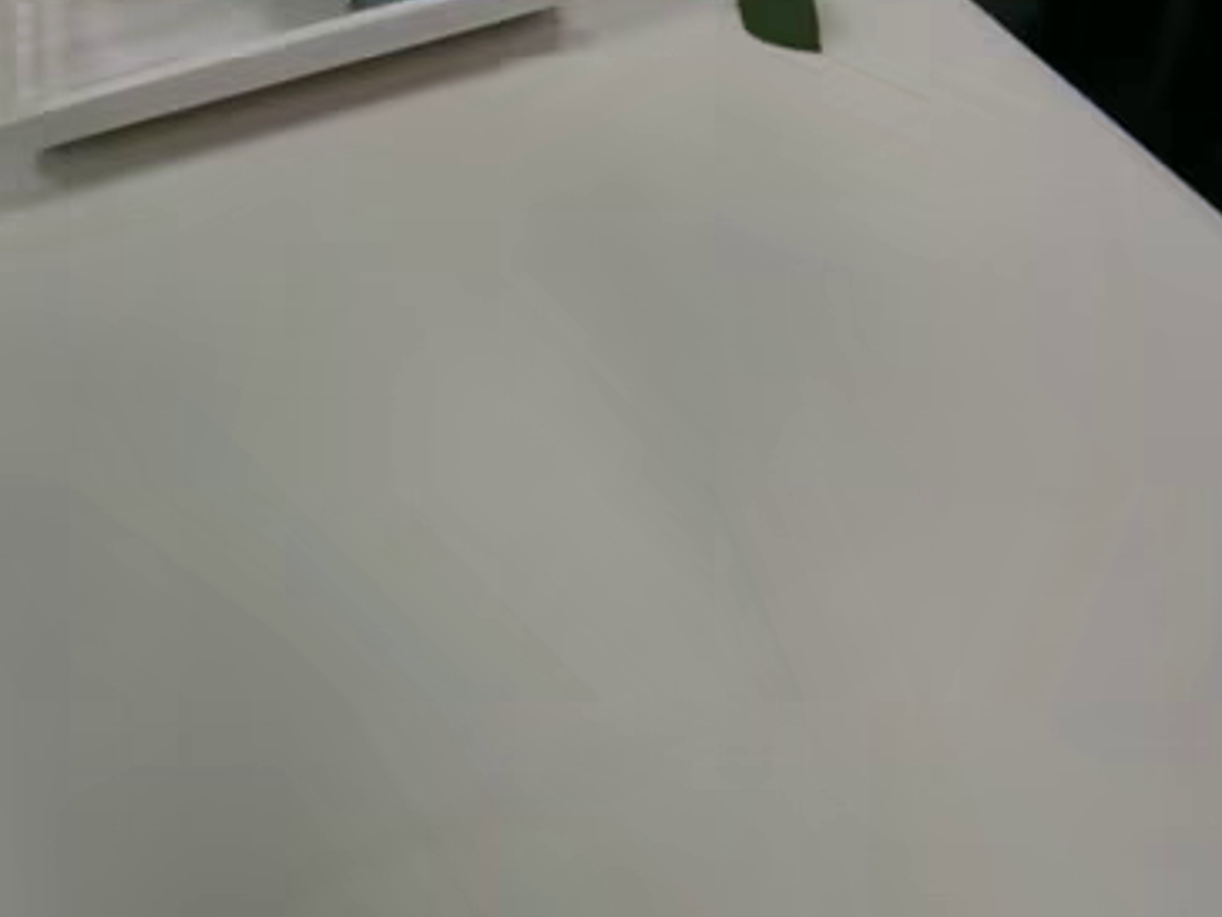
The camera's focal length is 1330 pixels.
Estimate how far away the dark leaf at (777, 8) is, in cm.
77.3
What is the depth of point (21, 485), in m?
0.557
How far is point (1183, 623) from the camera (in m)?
0.451
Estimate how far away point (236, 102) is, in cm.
73.8
